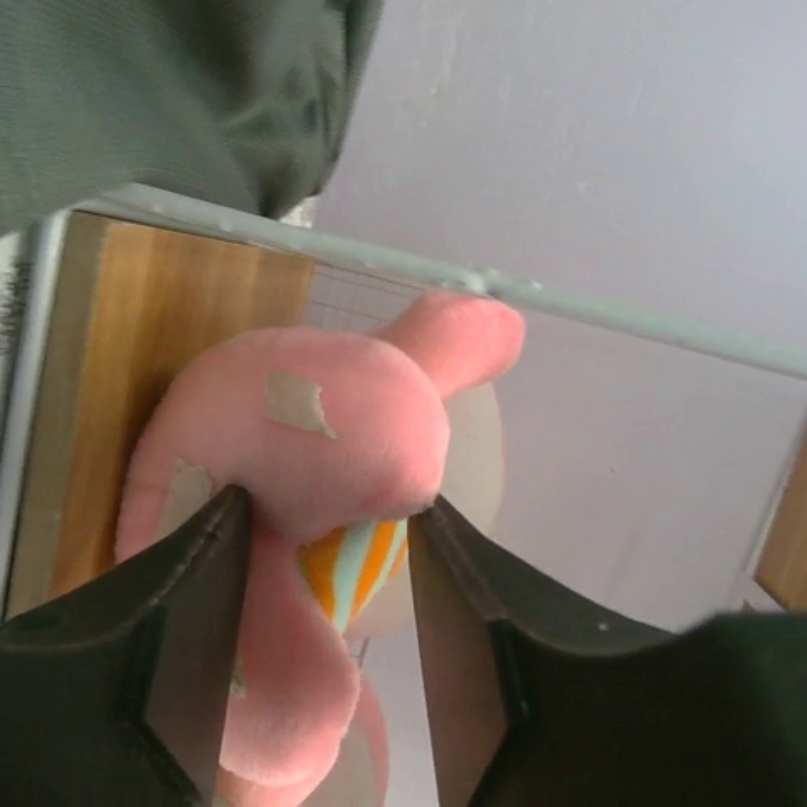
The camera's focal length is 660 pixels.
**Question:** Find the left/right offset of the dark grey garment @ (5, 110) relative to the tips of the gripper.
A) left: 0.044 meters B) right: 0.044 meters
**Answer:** A

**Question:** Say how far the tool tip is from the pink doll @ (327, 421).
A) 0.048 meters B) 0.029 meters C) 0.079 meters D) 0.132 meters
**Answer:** B

